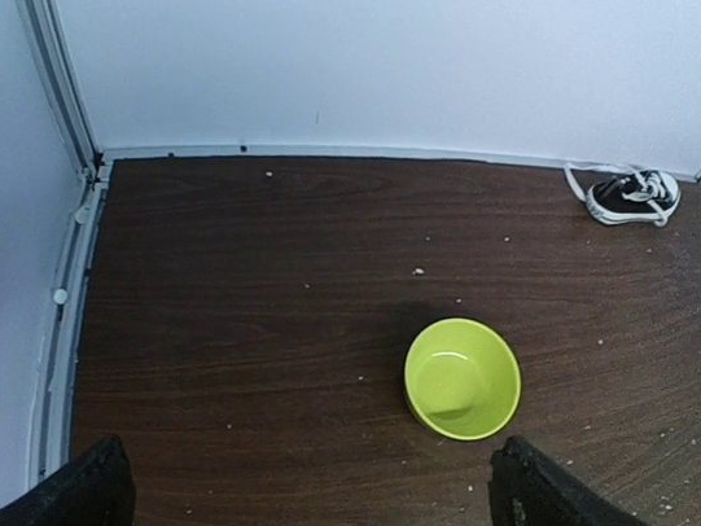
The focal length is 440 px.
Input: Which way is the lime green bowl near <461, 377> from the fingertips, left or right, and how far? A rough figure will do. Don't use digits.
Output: fifteen centimetres right
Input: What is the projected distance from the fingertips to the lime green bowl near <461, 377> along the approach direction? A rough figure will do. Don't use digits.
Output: twenty-four centimetres
